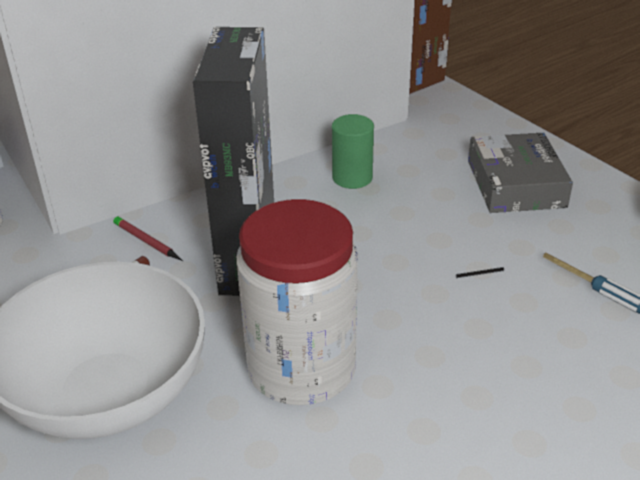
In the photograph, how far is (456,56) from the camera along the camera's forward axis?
2.742m

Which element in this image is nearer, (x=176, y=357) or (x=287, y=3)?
(x=176, y=357)

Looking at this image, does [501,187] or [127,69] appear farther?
[501,187]

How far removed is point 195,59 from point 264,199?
14.9cm

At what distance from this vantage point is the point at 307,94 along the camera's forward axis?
0.787 metres

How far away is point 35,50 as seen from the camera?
63.2cm

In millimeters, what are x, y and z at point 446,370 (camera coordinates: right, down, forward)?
(89, 92, 599)

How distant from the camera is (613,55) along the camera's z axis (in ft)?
8.962

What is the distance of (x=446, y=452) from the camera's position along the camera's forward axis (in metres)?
0.543

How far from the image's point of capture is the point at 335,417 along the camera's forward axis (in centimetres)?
56.7

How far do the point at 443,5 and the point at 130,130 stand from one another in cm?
36.3

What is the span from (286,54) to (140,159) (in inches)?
6.22

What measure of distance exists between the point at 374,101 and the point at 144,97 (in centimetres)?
24.0

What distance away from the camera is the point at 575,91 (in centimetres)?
254.9

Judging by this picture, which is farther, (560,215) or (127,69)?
(560,215)

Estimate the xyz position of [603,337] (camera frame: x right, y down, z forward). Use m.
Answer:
(0.208, 0.071, 0.622)

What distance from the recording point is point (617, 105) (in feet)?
8.133
